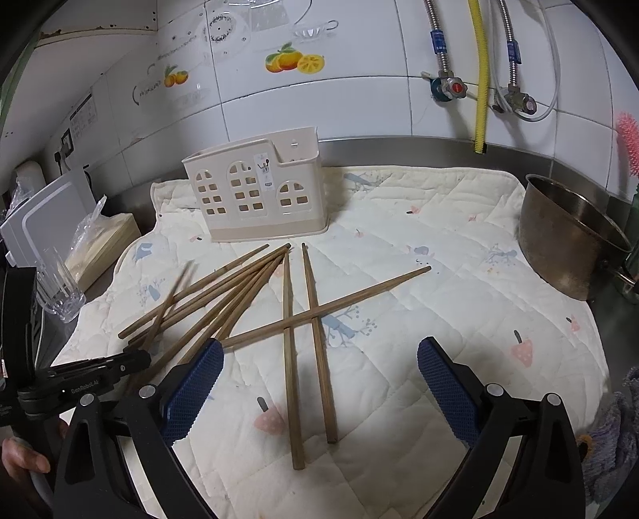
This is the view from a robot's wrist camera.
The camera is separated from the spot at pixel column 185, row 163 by 29 centimeters.
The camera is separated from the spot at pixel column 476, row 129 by 30 centimeters.
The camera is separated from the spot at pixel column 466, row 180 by 34 centimeters.
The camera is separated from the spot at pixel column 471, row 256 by 26 centimeters.
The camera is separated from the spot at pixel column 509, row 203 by 32 centimeters.
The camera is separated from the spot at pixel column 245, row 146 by 26 centimeters.
